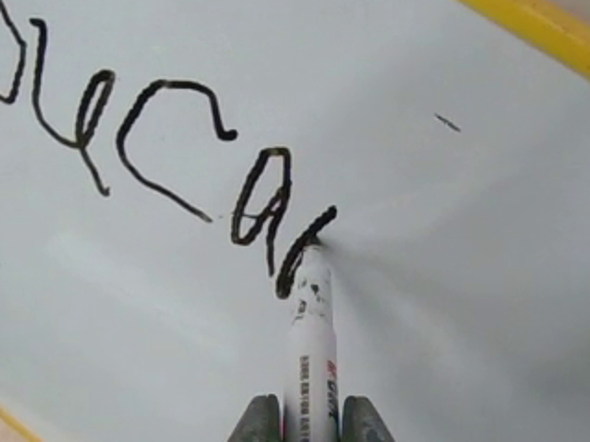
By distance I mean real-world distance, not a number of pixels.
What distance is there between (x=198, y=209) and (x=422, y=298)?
0.066 metres

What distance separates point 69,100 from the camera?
0.732 ft

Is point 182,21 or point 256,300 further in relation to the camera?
point 256,300

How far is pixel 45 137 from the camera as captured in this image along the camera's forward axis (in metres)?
0.237

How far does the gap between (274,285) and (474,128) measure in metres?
0.079

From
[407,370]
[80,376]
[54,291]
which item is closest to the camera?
[407,370]

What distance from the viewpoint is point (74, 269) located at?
269 mm

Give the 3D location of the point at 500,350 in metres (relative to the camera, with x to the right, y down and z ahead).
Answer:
(0.049, 0.031, 0.185)

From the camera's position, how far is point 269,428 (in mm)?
116

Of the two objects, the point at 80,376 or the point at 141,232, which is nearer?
the point at 141,232

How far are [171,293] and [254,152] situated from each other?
70 millimetres

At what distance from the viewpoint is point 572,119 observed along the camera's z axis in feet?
0.483

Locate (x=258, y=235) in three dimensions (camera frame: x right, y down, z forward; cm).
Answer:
(-0.9, 0.4, 21.0)

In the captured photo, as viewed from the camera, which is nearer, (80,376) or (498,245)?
(498,245)

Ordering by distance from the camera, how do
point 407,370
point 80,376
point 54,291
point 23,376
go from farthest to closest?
point 23,376 → point 80,376 → point 54,291 → point 407,370

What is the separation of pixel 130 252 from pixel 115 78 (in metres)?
0.060

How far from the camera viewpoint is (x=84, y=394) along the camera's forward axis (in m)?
0.317

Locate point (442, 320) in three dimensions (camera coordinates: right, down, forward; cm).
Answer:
(3.6, 2.4, 19.1)

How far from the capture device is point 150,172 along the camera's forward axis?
22.0cm

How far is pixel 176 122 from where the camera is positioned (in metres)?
0.205

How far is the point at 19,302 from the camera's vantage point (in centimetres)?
30.6

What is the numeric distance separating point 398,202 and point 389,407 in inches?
2.59

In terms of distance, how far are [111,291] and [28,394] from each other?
0.378 feet
